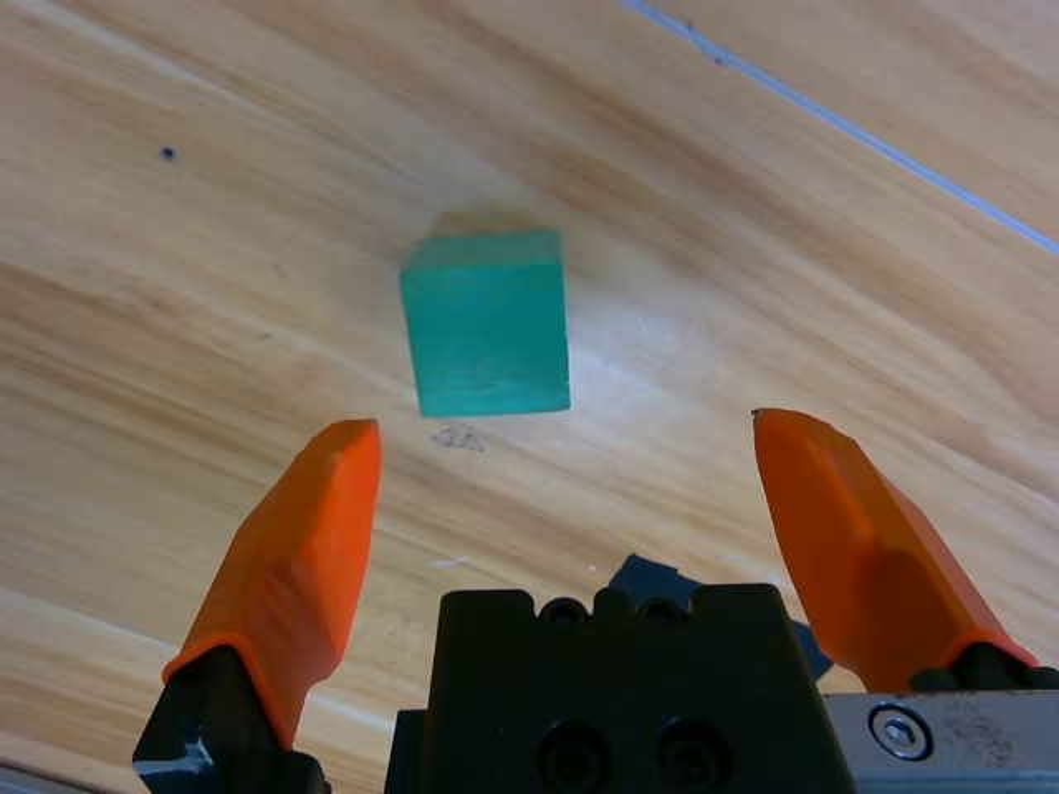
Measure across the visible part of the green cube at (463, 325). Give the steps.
Physical size: about 4.1 cm
Opposite edges: (407, 329), (567, 319)
Size in the image = sqrt((567 - 407)^2 + (329 - 319)^2) = 160 px
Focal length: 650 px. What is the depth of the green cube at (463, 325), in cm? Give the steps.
Depth = focal length * physical size / size in the image = 650 * 4.1 / 160 = 16.7 cm
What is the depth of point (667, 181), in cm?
18.5
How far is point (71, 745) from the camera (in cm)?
30.0
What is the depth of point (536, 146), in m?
0.18
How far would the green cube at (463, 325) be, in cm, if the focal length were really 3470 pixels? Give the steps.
Depth = focal length * physical size / size in the image = 3470 * 4.1 / 160 = 88.9 cm
